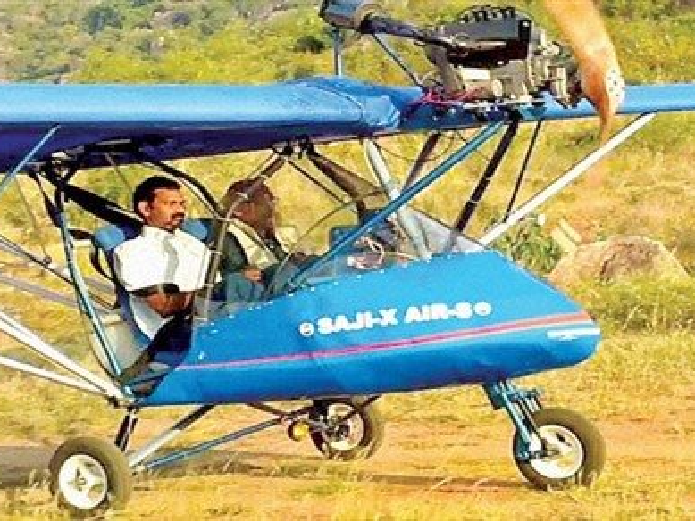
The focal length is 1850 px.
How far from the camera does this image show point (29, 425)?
1105 centimetres

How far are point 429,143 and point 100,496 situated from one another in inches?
81.6

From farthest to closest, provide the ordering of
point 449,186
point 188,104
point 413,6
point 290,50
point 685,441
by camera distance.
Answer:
point 290,50 → point 413,6 → point 449,186 → point 685,441 → point 188,104

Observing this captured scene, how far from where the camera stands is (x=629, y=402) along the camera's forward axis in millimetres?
10400

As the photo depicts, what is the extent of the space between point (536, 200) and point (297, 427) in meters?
1.57

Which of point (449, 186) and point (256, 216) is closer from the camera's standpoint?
point (256, 216)

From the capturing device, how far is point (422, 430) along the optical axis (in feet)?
32.9

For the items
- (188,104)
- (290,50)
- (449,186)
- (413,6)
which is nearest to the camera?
(188,104)

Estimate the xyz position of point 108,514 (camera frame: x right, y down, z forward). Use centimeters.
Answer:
(-101, 107, 783)

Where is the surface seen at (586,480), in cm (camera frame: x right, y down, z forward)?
(102, 94, 784)

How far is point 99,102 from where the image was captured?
7.25 metres

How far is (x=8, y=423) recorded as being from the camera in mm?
11173

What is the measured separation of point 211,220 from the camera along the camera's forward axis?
26.7 ft

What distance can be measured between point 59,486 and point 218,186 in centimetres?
1037

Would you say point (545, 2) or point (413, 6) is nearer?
point (545, 2)

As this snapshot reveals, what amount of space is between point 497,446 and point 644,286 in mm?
5781

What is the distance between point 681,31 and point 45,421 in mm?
37793

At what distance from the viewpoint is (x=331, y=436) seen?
9.29 metres

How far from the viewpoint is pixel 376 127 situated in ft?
25.5

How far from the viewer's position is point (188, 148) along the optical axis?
892cm

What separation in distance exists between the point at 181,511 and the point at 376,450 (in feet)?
5.62

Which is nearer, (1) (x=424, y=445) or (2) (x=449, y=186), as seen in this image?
(1) (x=424, y=445)

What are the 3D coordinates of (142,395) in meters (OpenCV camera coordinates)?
(-0.90, 0.59, 8.15)
